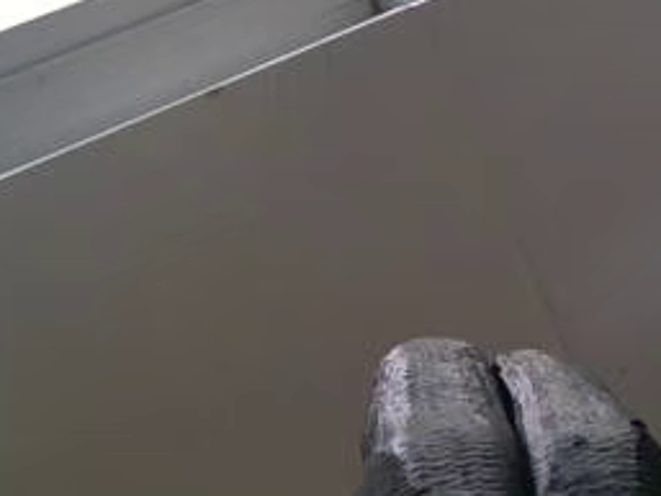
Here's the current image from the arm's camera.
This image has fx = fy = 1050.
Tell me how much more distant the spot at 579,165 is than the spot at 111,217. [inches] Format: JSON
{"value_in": 2.2}

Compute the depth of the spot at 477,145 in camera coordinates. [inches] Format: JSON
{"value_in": 14.8}

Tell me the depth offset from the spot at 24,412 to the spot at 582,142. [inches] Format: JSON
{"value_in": 2.5}

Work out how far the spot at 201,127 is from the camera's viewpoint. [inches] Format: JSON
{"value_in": 13.6}

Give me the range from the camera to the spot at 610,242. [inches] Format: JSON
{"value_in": 15.6}

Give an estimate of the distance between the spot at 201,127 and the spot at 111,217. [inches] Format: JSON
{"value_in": 1.6}

